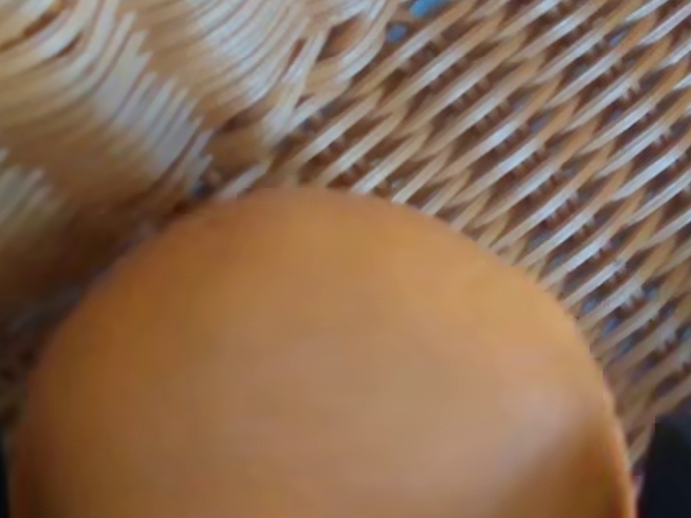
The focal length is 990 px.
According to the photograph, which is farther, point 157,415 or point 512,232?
point 512,232

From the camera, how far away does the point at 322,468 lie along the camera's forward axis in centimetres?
10.2

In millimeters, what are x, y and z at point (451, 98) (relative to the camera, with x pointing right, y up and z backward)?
(20, 30, -184)

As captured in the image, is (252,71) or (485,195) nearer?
(252,71)

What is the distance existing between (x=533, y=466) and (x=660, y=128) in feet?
0.348

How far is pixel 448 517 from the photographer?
0.104 m

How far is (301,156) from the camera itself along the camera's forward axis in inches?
6.96

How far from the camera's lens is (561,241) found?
0.627 feet

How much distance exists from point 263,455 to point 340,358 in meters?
0.013

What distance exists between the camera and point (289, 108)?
0.564 ft

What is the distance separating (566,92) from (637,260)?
1.40 inches

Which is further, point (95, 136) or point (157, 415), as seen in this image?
point (95, 136)

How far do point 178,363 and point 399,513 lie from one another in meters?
0.028

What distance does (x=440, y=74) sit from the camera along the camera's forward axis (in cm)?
18.4

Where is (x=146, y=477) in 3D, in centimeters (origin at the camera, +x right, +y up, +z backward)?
(-2.1, -2.3, -10.3)

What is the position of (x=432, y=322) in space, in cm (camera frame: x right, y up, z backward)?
(0.9, -0.7, -10.9)

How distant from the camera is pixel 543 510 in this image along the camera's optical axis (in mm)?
107

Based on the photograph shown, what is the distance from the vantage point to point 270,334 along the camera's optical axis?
0.107m

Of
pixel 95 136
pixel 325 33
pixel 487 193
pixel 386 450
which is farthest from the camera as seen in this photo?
pixel 487 193

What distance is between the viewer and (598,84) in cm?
19.3

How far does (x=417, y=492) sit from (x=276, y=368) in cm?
1.9

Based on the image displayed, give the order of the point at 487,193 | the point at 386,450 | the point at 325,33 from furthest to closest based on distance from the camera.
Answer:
the point at 487,193 → the point at 325,33 → the point at 386,450
